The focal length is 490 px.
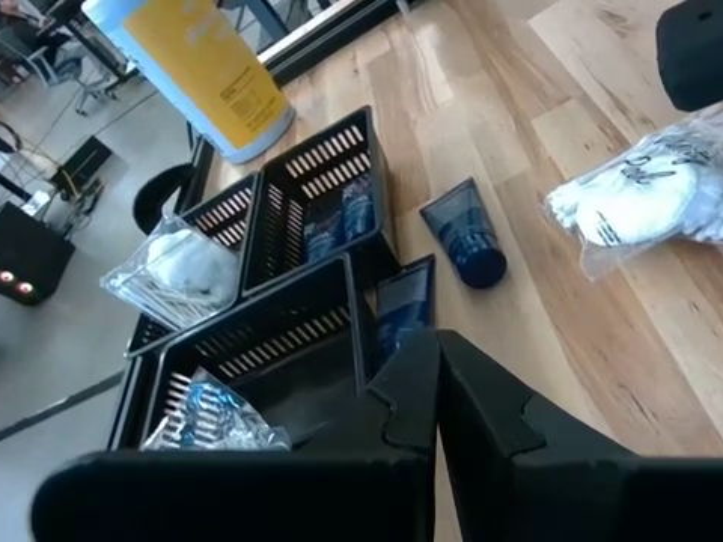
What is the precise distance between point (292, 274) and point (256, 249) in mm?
67

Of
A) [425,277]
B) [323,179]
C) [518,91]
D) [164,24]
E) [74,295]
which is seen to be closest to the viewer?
[425,277]

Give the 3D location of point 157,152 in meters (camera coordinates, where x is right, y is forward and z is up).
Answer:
(-1.535, 3.781, 0.892)

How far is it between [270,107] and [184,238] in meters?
0.231

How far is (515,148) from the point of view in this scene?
355 millimetres

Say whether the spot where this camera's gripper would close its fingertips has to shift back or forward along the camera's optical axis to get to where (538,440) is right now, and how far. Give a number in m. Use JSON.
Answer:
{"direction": "back", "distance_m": 0.050}

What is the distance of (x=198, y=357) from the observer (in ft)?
1.153

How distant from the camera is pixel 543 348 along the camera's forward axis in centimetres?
25.2

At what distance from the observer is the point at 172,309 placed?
39.9cm

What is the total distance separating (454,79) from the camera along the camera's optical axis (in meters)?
0.460

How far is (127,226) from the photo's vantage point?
3278 mm

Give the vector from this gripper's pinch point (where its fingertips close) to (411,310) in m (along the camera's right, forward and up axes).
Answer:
(0.014, 0.185, -0.004)

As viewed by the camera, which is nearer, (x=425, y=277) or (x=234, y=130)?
(x=425, y=277)

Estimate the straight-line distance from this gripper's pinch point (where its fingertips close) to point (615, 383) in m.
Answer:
0.157

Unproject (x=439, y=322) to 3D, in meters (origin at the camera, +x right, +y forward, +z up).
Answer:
(0.048, 0.300, -0.032)

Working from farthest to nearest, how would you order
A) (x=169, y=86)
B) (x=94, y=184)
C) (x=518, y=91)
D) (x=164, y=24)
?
(x=94, y=184)
(x=169, y=86)
(x=164, y=24)
(x=518, y=91)

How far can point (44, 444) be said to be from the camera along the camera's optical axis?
2222 mm

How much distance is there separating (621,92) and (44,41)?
600.1 cm

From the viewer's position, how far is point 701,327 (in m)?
0.214

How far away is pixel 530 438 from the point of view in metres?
0.059

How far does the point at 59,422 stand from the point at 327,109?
2317 millimetres

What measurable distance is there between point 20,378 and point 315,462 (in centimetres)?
336.0

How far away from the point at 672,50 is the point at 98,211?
4130 mm

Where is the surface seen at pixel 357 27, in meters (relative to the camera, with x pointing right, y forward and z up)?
(-0.004, 0.651, 0.324)

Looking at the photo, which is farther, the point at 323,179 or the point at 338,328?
the point at 323,179

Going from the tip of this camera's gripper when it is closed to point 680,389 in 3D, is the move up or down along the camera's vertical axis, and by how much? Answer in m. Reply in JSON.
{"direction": "down", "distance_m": 0.032}
